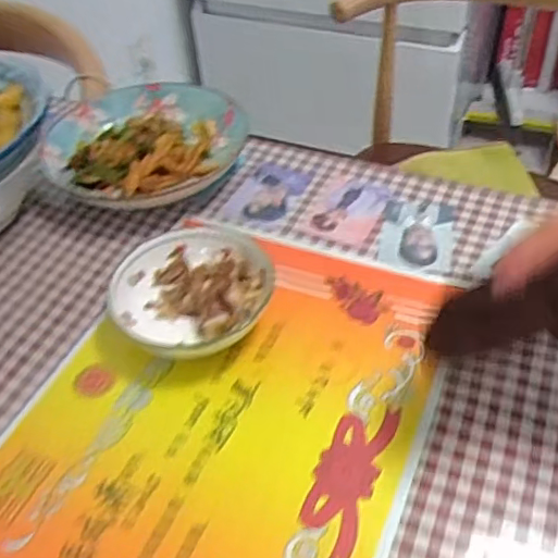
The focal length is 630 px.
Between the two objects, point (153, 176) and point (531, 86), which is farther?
point (531, 86)

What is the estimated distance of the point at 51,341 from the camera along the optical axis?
485mm

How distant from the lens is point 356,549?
36.3 cm

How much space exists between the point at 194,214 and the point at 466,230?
24.2cm

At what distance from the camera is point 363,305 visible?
19.35 inches

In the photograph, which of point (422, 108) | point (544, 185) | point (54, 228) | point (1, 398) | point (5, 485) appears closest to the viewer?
point (5, 485)

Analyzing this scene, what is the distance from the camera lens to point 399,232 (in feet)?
1.801

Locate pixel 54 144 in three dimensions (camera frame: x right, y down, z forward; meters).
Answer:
(-0.216, -0.130, 0.609)

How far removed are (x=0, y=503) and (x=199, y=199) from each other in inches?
12.24

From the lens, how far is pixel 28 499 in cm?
39.4

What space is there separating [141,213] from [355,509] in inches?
12.88

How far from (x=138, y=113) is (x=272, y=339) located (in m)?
0.326

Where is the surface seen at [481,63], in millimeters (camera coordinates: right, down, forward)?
(665, -708, 2087)

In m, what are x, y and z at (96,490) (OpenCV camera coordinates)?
(-0.116, 0.134, 0.397)

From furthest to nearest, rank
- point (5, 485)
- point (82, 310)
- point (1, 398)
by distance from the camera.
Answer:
point (82, 310) > point (1, 398) > point (5, 485)

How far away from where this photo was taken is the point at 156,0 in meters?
1.818

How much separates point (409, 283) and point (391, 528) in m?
0.200

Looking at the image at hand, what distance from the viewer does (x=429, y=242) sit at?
1.769 ft

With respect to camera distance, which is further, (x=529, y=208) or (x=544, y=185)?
(x=544, y=185)

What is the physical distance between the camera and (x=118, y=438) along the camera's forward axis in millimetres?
423

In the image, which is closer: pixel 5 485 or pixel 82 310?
pixel 5 485

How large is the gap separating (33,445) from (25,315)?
0.419 feet

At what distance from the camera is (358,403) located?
429 millimetres
